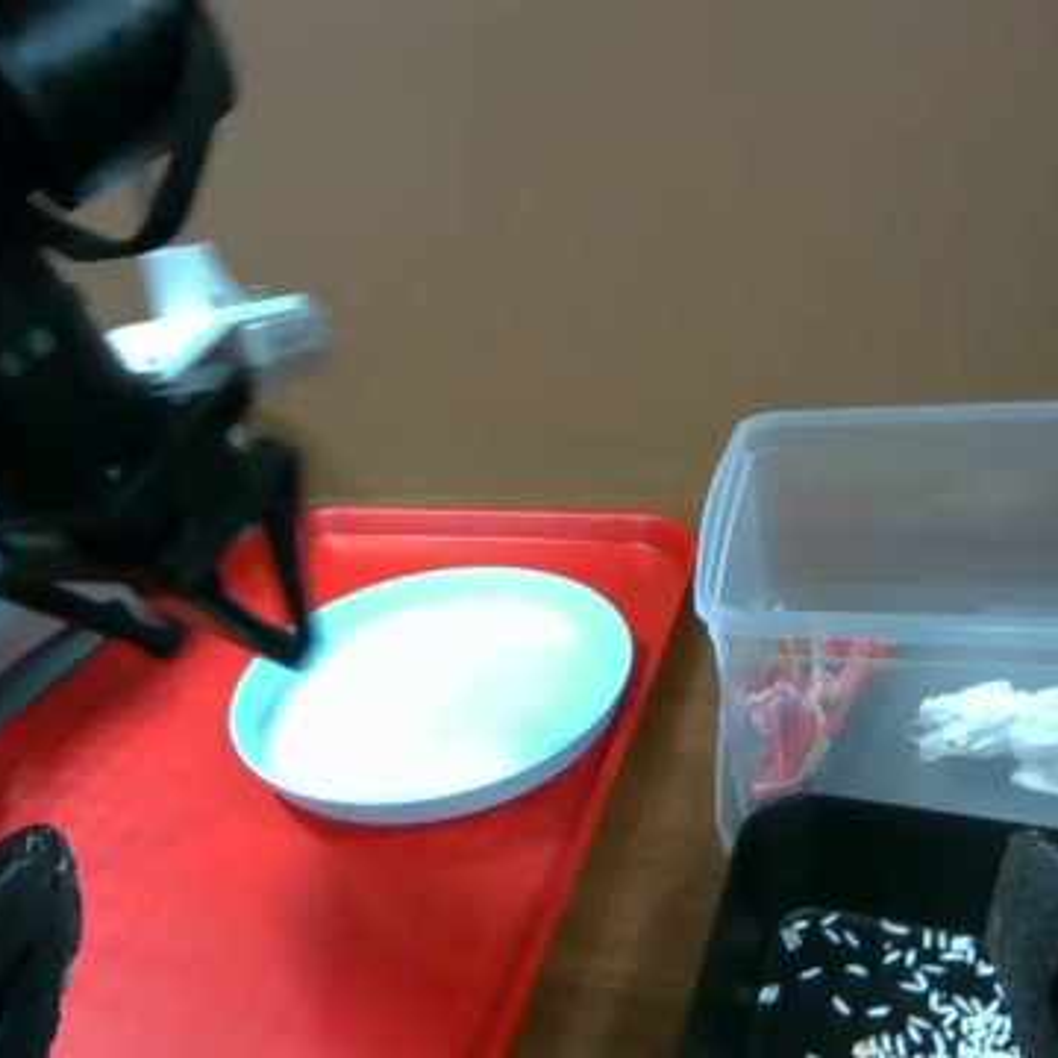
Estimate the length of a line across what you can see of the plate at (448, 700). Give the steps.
Real size: about 18.3 cm
Edges: (236, 745), (632, 646)
Size in pixels = sqrt((632 - 236)^2 + (745 - 646)^2) = 408 px
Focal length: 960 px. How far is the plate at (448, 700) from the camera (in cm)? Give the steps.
Depth = focal length * real size / size in pixels = 960 * 18.3 / 408 = 43.1 cm
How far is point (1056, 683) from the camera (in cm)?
28.7
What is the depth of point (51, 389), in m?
0.253
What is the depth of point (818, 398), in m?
0.566
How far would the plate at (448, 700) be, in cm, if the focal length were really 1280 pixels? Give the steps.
Depth = focal length * real size / size in pixels = 1280 * 18.3 / 408 = 57.4 cm
